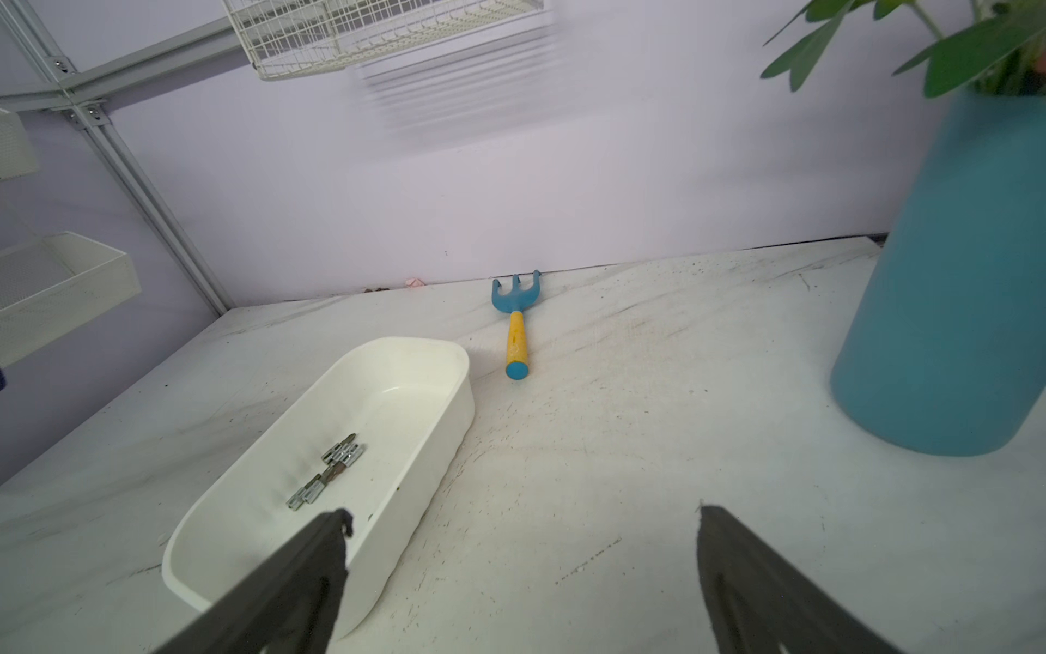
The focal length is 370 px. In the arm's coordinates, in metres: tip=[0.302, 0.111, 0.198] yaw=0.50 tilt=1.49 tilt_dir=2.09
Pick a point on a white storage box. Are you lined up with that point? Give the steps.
White storage box: pixel (394, 393)
Spot straight below the gripper: below the image
Offset right in the image ≈ -0.188 m
Offset up in the image ≈ 0.271 m
Image right, in the arm's axes = (cos(yaw), sin(yaw)) = (cos(0.50), sin(0.50)) = (0.878, 0.479)
Image up, in the arm's axes = (-sin(yaw), cos(yaw)) = (-0.479, 0.878)
Move = offset right · image right + offset up · image up = -0.188 · (0.878, 0.479) + 0.271 · (-0.479, 0.878) = (-0.295, 0.148) m
Target = tip + move = (0.302, 0.111) + (-0.295, 0.148) = (0.007, 0.259) m
Distance to move = √((-0.295)² + 0.148²) = 0.330 m
Lined up (within 0.02 m)? 0.330 ≥ 0.02, so no
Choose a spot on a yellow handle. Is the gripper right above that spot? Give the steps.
Yellow handle: pixel (517, 362)
Spot straight below the gripper: below the image
Offset right in the image ≈ -0.035 m
Offset up in the image ≈ 0.266 m
Image right, in the arm's axes = (cos(yaw), sin(yaw)) = (cos(0.50), sin(0.50)) = (0.878, 0.479)
Image up, in the arm's axes = (-sin(yaw), cos(yaw)) = (-0.479, 0.878)
Move = offset right · image right + offset up · image up = -0.035 · (0.878, 0.479) + 0.266 · (-0.479, 0.878) = (-0.158, 0.217) m
Target = tip + move = (0.302, 0.111) + (-0.158, 0.217) = (0.144, 0.328) m
Distance to move = √((-0.158)² + 0.217²) = 0.268 m
Lined up (within 0.02 m)? 0.268 ≥ 0.02, so no
